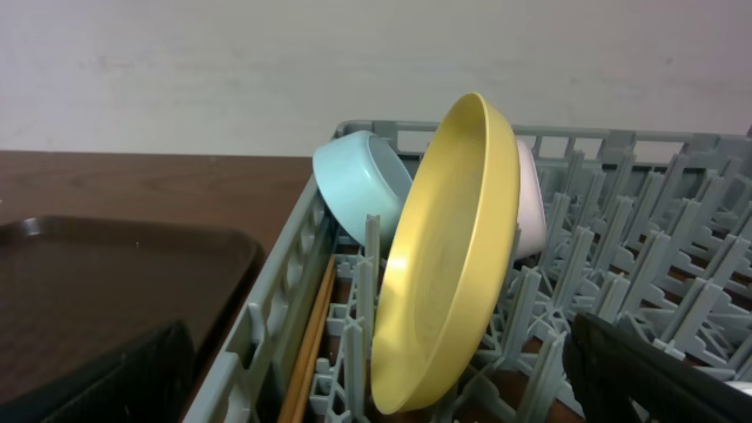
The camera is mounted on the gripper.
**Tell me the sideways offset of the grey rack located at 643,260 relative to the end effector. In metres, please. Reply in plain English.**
To be in line with the grey rack located at 643,260, the fingertips should slide 0.204 m right.

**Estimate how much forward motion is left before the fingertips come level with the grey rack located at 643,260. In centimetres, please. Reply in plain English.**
Projected onto the approach axis, the distance from the fingertips to the grey rack located at 643,260 comes to 17.4 cm.

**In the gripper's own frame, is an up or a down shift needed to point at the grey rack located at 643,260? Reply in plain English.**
To aim directly at the grey rack located at 643,260, the end effector must shift, in its own frame, down.

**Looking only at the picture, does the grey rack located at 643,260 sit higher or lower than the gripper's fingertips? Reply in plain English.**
In the picture, the grey rack located at 643,260 appears higher than the gripper's fingertips.

